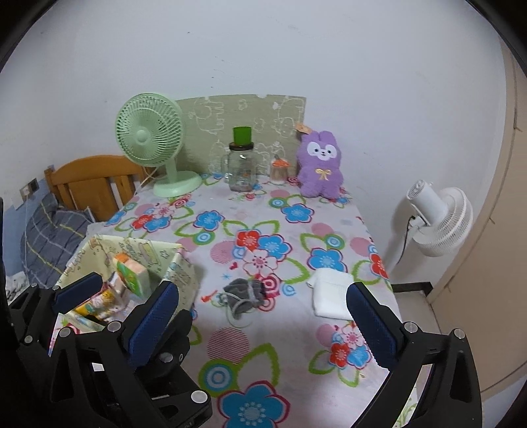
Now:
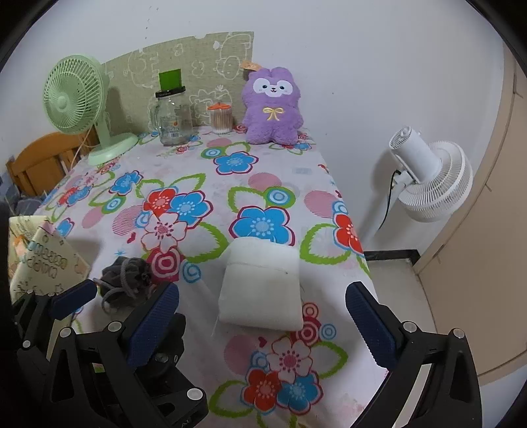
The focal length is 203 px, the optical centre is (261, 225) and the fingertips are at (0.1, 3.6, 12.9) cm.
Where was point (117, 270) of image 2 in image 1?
[242, 287]
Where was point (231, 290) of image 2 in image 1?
[322, 297]
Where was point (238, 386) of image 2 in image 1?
[326, 353]
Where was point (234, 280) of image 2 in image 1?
[324, 292]
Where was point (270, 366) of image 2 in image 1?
[343, 340]
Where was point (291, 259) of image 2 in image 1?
[350, 280]
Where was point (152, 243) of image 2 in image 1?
[253, 270]
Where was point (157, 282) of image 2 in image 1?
[267, 296]
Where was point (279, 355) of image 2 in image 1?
[346, 335]
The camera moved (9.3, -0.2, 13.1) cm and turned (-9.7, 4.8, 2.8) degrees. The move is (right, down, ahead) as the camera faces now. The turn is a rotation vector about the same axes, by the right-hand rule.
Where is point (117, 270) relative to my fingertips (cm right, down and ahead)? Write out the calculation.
Match in image 1: (242, 287)
Lens distortion: too large to triangulate
Depth ≈ 15.9 cm
Right of the camera ≈ -14.2 cm
Down from the camera ≈ 4.4 cm
From the fingertips = (right, down, depth) - fingertips = (-14.2, 4.4, 15.9) - (0.1, 3.6, 12.9) = (-14.3, 0.8, 3.0) cm
If I closed now, would that point be between the fingertips? no
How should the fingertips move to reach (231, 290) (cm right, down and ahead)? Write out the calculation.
Match in image 1: (322, 297)
Lens distortion: too large to triangulate
Depth ≈ 16.5 cm
Right of the camera ≈ -2.6 cm
Down from the camera ≈ 5.5 cm
From the fingertips = (right, down, depth) - fingertips = (-2.6, 5.5, 16.5) - (0.1, 3.6, 12.9) = (-2.7, 1.9, 3.6) cm
If I closed now, would that point be between the fingertips? no
